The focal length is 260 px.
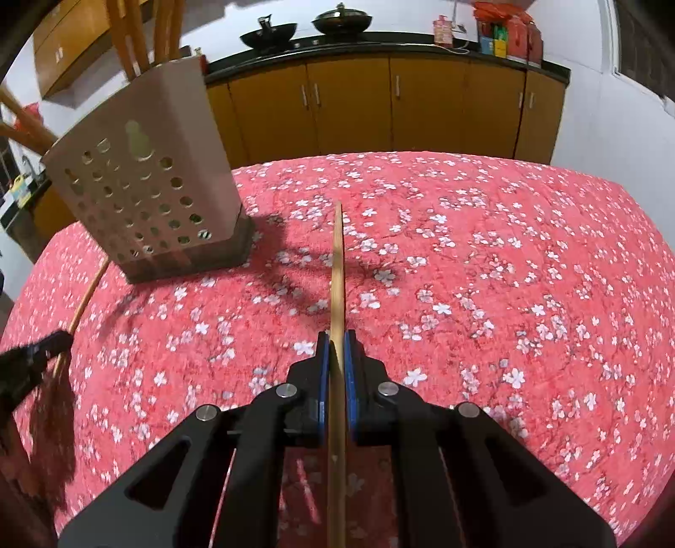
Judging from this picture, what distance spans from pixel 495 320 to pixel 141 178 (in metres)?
0.224

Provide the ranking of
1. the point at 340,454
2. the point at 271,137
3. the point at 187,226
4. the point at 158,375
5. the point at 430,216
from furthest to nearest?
the point at 271,137 > the point at 430,216 > the point at 187,226 > the point at 158,375 > the point at 340,454

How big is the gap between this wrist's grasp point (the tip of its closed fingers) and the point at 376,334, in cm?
2.1

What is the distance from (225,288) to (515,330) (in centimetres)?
18.6

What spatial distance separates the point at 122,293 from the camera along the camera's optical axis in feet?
0.575

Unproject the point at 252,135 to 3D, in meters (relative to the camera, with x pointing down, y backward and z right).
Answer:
(-0.697, -1.128, -0.423)

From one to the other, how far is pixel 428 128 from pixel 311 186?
1.229m

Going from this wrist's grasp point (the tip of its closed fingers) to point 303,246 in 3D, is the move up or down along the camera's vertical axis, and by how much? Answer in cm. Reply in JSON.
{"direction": "up", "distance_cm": 5.6}

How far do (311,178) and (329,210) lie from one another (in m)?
0.060

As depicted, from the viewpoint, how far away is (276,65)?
86.6 cm

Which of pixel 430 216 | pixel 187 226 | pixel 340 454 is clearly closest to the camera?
pixel 340 454

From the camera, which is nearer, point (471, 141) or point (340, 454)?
point (340, 454)

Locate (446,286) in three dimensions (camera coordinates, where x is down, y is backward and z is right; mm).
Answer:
(8, -149, 66)

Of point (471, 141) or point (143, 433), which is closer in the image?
point (143, 433)

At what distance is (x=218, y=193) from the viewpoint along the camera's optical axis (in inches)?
5.80

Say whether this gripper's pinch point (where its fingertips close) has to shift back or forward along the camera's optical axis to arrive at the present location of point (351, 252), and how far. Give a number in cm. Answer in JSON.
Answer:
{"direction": "forward", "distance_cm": 4.7}

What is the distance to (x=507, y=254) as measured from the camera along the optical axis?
6.32 inches

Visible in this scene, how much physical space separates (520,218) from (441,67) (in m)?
1.205

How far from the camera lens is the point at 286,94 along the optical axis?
0.986 m

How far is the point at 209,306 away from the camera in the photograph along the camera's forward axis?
0.157 meters

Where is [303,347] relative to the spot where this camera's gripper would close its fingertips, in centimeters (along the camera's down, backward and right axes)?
(0.3, -0.4, -1.9)

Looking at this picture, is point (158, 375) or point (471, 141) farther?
point (471, 141)

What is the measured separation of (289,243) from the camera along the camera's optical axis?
0.188 meters

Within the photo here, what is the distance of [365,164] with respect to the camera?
0.257 metres

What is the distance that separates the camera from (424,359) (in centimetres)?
12.1

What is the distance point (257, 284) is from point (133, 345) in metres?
0.107

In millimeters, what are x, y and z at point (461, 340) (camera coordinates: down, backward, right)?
(36, -125, 66)
